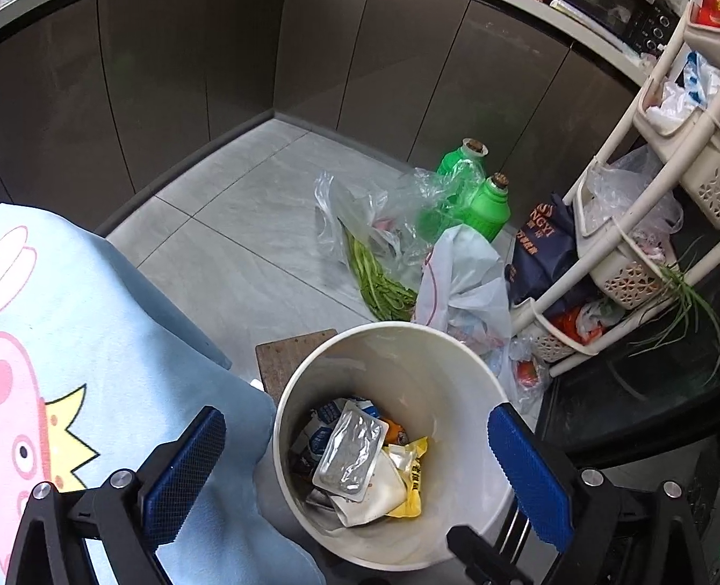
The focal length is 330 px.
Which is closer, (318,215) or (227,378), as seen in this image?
(227,378)

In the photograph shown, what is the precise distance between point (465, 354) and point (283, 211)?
827mm

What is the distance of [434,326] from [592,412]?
44.2 centimetres

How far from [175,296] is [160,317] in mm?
582

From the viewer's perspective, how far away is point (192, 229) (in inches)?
34.16

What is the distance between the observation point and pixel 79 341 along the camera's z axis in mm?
118

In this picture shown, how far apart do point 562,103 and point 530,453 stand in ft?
3.357

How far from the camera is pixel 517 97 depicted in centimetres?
77.5

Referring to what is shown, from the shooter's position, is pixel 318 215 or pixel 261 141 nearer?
pixel 318 215

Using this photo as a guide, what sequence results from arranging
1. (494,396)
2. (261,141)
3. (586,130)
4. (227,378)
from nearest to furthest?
(227,378)
(494,396)
(586,130)
(261,141)

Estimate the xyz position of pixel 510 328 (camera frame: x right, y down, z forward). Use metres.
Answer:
(0.356, 0.080, 0.724)

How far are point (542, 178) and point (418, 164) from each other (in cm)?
44.9

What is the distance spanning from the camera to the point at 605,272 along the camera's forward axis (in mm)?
510

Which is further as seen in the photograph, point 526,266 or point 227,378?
point 526,266

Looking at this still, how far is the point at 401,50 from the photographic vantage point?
2.738 ft

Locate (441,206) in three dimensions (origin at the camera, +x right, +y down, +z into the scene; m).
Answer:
(0.186, -0.199, 0.722)

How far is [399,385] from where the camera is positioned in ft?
1.182

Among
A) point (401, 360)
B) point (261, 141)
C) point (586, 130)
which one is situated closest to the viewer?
point (401, 360)

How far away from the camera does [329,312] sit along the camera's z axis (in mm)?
817

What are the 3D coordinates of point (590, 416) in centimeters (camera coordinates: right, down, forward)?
(53.9, 27.4, 59.2)

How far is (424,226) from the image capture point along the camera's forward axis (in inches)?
29.55

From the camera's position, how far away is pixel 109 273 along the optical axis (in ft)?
0.476

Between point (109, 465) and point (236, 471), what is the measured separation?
63 mm
